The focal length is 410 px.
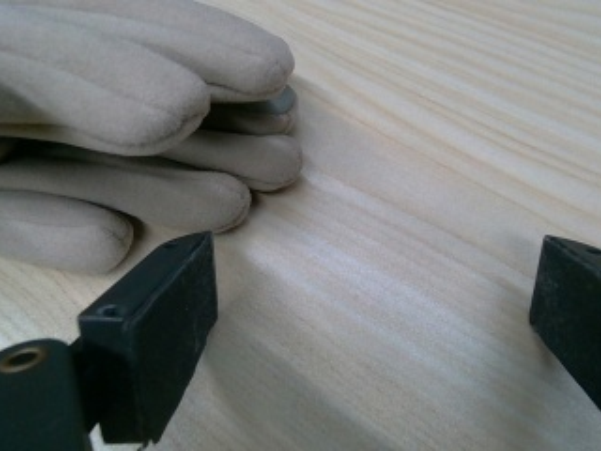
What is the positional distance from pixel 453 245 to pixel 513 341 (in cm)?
2.9

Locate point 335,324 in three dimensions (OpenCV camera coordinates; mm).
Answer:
(9, 25, 103)

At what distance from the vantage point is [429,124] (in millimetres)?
130

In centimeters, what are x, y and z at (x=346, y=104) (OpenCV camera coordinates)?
(1.6, -4.1, 13.6)

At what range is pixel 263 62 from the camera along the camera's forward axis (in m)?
0.09

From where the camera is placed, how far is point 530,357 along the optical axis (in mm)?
95

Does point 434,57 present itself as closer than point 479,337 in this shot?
No

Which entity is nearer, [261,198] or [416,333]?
[416,333]

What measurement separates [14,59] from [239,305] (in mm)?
73

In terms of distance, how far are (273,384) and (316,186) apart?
0.06m

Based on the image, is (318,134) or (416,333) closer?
(416,333)

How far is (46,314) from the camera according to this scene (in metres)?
0.11

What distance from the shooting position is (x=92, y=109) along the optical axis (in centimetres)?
8.9

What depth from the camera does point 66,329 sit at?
0.11 meters

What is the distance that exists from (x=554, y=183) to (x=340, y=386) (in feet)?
0.28

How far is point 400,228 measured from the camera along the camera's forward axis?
11.4 centimetres

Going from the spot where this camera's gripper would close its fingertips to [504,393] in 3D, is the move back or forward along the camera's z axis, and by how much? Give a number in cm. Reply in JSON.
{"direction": "back", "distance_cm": 1.9}

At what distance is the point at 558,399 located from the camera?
9.1 cm

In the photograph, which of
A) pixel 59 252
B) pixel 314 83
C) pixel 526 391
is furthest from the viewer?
pixel 314 83

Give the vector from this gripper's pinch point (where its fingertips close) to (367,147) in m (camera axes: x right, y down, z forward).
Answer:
(0.003, -0.031, 0.016)

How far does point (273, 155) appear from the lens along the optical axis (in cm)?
11.6

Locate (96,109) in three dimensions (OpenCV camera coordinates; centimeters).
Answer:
(-4.2, -2.4, 8.9)

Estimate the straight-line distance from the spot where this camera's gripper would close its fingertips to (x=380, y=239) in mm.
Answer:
5

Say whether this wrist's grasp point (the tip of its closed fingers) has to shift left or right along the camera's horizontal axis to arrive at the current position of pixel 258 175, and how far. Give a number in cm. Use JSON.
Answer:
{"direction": "left", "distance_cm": 3.0}

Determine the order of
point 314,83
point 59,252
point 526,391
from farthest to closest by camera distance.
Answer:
point 314,83
point 59,252
point 526,391

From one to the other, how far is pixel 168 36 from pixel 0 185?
0.05m

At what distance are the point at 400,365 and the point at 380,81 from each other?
94 mm
